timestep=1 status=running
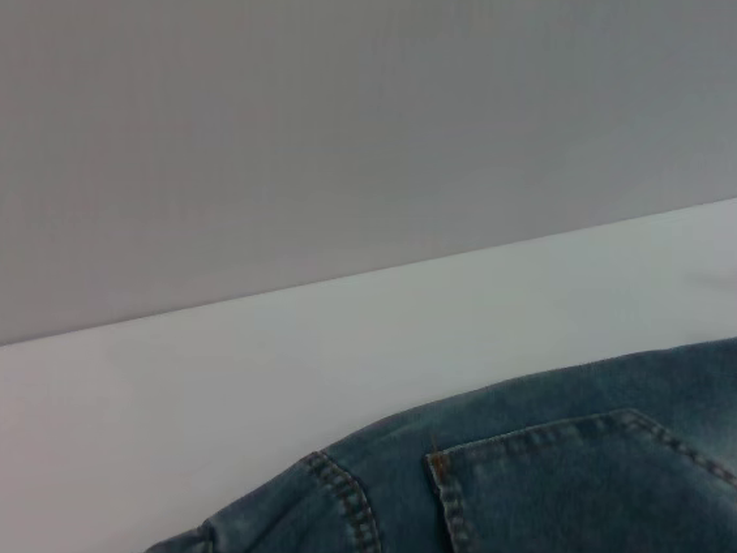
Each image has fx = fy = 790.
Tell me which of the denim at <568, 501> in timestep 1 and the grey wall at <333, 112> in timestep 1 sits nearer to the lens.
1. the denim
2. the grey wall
1
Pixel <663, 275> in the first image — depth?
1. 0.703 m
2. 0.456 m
2
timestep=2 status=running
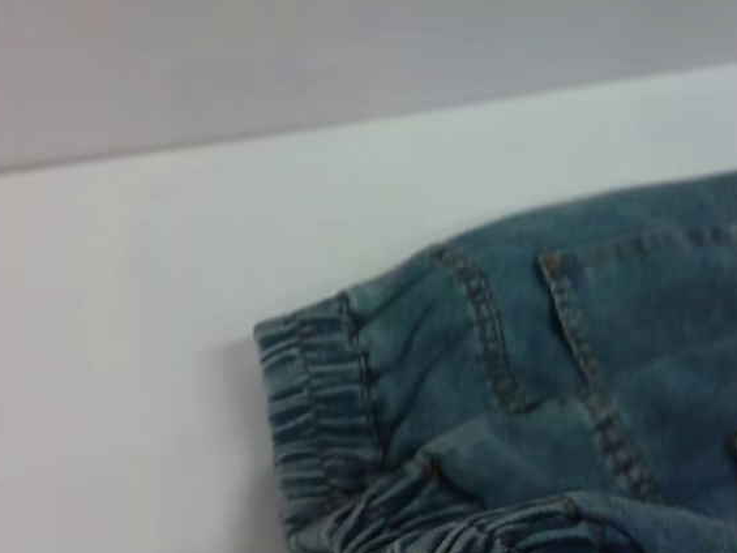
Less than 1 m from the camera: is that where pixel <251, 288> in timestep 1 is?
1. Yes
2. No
1
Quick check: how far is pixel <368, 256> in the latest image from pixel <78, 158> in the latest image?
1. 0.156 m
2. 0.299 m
1
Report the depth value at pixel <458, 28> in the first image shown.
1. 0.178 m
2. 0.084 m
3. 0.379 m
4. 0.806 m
3
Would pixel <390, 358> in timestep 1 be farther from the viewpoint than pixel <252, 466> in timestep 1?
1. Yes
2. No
1
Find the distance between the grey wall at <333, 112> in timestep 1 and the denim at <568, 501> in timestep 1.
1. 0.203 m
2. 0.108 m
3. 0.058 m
1
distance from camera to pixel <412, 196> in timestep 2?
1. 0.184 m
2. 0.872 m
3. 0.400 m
3
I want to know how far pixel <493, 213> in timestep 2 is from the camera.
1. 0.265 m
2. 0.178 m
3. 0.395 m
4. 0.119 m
3
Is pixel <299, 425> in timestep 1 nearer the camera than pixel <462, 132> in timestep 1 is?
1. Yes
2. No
1
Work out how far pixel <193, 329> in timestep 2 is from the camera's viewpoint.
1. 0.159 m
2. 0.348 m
2
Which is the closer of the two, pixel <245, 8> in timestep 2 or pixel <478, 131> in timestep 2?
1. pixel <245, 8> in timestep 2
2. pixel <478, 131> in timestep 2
1
